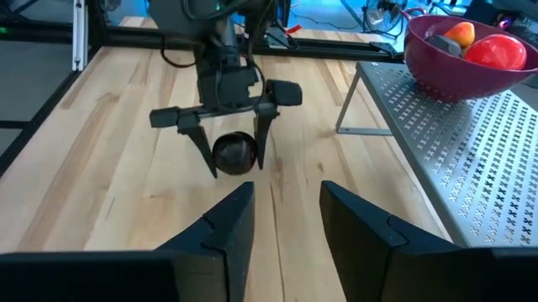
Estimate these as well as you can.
Q1. Cutting away the image from the top down, is the dark ball near (234, 147) gone before the red ball near (498, 51)?
A1. No

Q2. If the camera were pointing due north, would the dark ball near (234, 147) be east or west of the red ball near (498, 51)?
A2. West

Q3. To remove the red ball near (498, 51) from the shot by discarding one half, right or left, which half goes?
A3. Right

Q4. If a horizontal line swept up the image from its bottom edge, which would it touch first, the red ball near (498, 51) or the dark ball near (234, 147)?
A4. The dark ball

